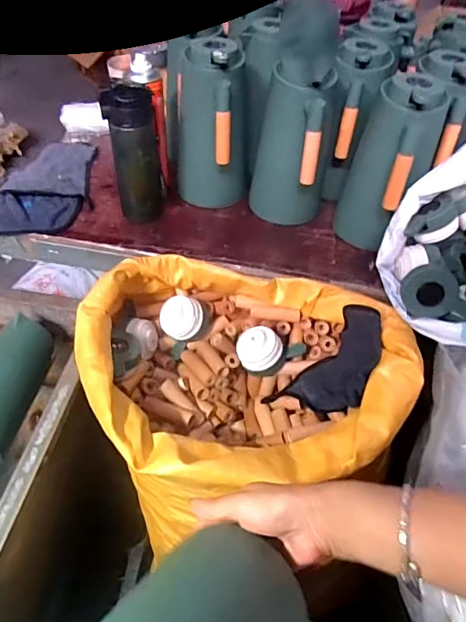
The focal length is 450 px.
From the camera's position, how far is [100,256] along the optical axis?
752 millimetres

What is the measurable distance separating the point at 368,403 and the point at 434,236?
0.28m

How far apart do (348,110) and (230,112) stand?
196 millimetres

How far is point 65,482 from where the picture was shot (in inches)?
36.51

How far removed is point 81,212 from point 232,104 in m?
0.33

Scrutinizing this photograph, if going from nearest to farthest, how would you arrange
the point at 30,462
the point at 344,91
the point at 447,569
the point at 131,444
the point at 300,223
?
1. the point at 447,569
2. the point at 131,444
3. the point at 30,462
4. the point at 344,91
5. the point at 300,223

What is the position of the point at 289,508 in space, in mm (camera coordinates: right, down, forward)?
(46, 161, 369)

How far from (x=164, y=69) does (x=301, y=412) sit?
2.233ft

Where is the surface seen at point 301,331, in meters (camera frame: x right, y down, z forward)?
(0.114, 0.035, 0.744)

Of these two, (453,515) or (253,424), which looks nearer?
(453,515)

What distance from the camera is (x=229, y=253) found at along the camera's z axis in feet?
2.49

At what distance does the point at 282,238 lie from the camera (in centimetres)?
79.3

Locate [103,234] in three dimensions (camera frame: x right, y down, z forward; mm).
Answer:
(-222, -131, 773)

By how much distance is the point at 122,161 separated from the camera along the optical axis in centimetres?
73.0

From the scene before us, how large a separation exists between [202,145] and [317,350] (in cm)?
38.9

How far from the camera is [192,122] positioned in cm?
75.0

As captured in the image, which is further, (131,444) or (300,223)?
(300,223)

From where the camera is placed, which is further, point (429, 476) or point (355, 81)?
point (355, 81)

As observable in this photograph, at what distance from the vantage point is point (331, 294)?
0.72 metres

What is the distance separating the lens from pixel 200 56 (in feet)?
2.27

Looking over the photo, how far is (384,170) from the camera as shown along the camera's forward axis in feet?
2.29

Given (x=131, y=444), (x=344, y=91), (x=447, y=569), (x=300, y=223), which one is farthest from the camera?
(x=300, y=223)

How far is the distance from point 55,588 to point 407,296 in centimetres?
82.7
